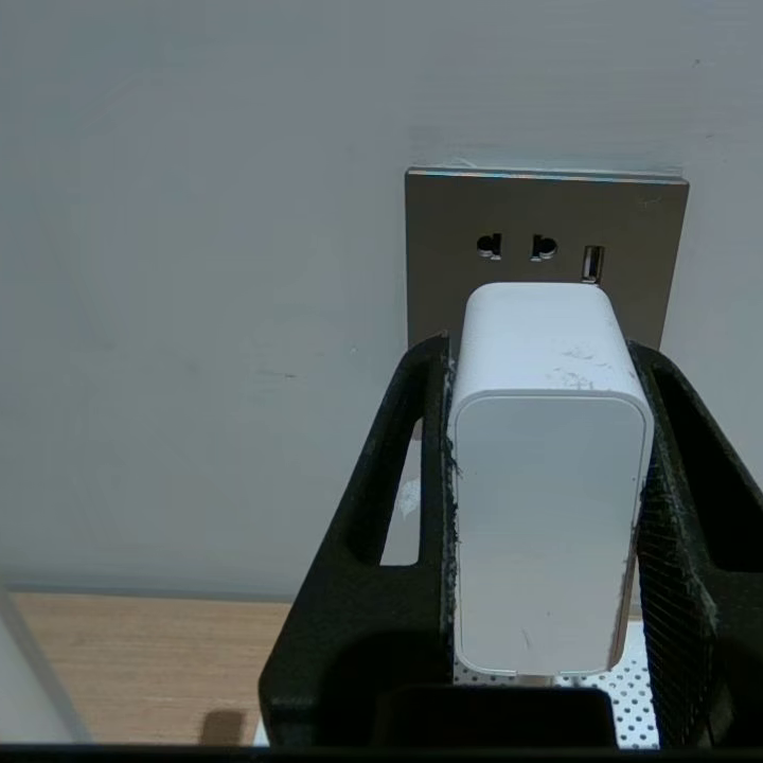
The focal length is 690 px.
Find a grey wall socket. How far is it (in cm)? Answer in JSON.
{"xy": [547, 227], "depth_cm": 20.1}
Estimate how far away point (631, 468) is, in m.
0.091
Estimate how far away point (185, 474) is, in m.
0.245
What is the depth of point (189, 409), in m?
0.232
